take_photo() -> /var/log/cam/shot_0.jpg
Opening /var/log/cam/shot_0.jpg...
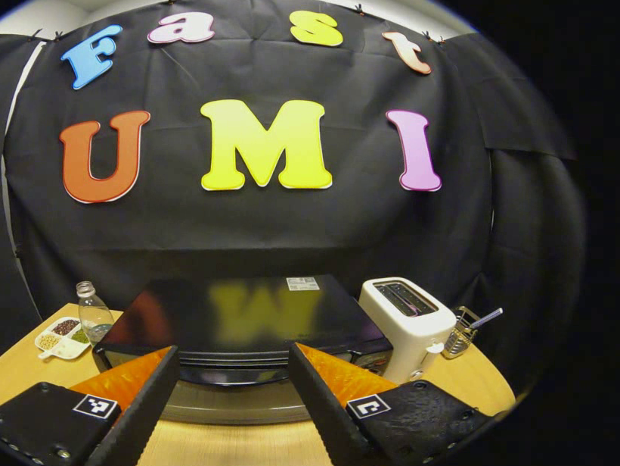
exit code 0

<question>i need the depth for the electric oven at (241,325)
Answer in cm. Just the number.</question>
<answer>23.9</answer>
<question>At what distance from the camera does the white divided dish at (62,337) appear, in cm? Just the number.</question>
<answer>24.8</answer>
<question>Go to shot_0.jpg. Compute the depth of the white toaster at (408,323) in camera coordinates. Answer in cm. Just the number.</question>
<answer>31.1</answer>
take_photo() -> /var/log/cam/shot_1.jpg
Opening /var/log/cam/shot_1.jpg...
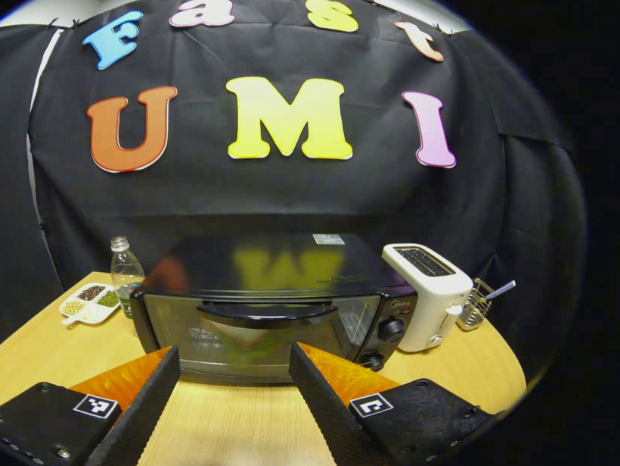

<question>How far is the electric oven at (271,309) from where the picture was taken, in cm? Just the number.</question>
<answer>21.0</answer>
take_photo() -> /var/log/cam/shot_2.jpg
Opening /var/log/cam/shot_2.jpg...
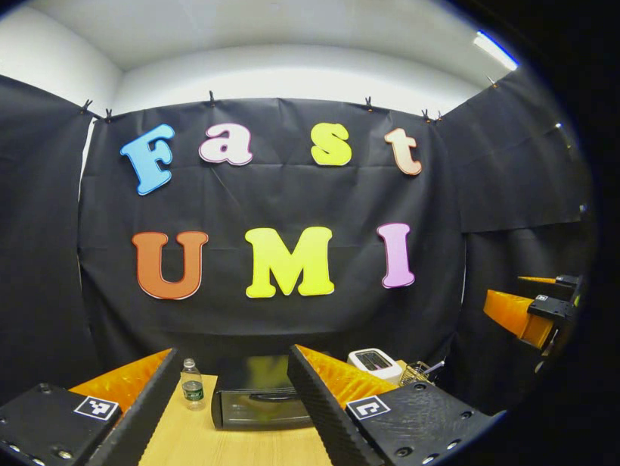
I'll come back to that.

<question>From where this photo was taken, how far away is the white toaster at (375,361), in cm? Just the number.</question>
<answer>60.3</answer>
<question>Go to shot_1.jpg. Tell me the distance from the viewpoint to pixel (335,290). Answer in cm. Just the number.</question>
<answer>23.8</answer>
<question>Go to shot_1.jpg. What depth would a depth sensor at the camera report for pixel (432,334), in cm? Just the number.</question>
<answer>33.0</answer>
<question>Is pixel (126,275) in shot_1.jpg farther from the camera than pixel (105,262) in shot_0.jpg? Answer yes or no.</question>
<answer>no</answer>
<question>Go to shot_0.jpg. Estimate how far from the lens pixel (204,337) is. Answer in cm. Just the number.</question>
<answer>20.6</answer>
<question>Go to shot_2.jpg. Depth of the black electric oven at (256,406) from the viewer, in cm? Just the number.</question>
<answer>39.4</answer>
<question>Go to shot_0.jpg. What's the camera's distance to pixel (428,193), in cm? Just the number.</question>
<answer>68.8</answer>
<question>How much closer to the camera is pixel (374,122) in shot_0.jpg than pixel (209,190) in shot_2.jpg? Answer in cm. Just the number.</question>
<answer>19.3</answer>
